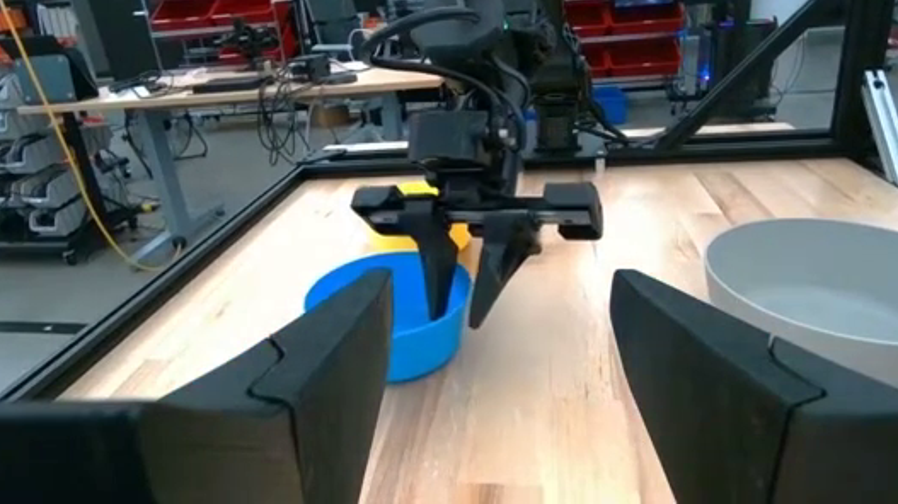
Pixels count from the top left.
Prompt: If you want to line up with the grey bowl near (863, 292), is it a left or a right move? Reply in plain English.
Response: Right.

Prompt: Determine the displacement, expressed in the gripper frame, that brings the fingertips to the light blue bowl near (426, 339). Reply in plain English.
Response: 30 millimeters left, 152 millimeters down and 213 millimeters forward in the hand's frame.

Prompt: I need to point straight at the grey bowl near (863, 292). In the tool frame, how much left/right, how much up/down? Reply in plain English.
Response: The alignment correction needed for the grey bowl near (863, 292) in the gripper's own frame is 281 millimeters right and 139 millimeters down.

